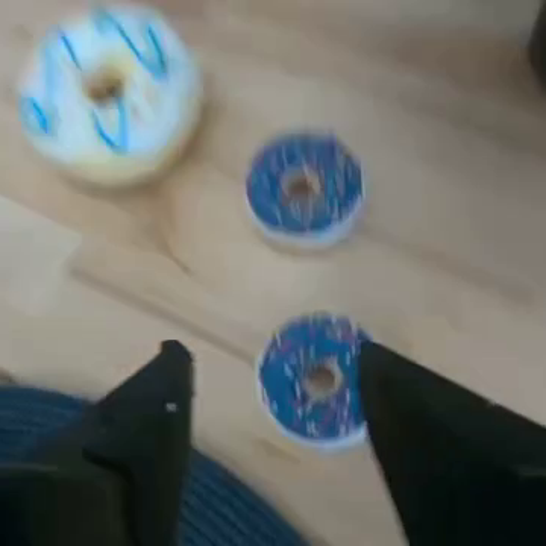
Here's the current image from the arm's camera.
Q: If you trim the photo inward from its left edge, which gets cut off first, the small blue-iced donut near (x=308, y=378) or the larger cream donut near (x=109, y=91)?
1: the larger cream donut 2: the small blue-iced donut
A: 1
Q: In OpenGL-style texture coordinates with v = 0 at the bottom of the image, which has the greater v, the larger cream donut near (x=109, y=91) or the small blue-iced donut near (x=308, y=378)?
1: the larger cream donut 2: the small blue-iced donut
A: 1
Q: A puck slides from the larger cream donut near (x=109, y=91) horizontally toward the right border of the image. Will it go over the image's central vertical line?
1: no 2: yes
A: 2
